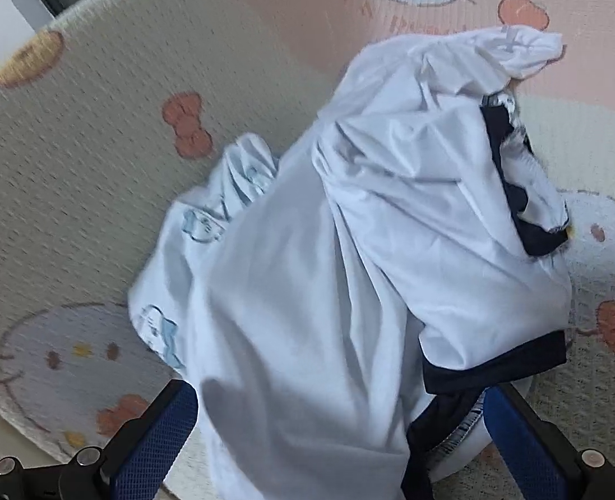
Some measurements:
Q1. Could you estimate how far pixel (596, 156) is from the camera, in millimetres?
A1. 173 millimetres

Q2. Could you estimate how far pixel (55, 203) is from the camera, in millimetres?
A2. 161 millimetres

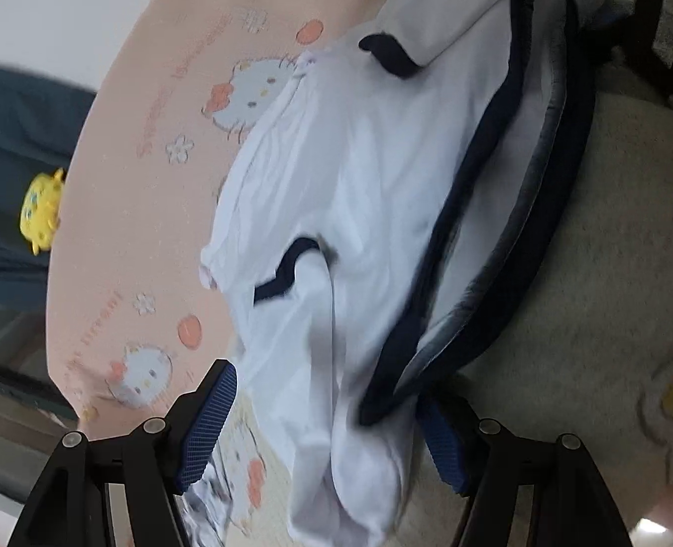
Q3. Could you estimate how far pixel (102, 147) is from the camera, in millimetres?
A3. 427 millimetres

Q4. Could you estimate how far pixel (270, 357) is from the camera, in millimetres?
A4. 190 millimetres

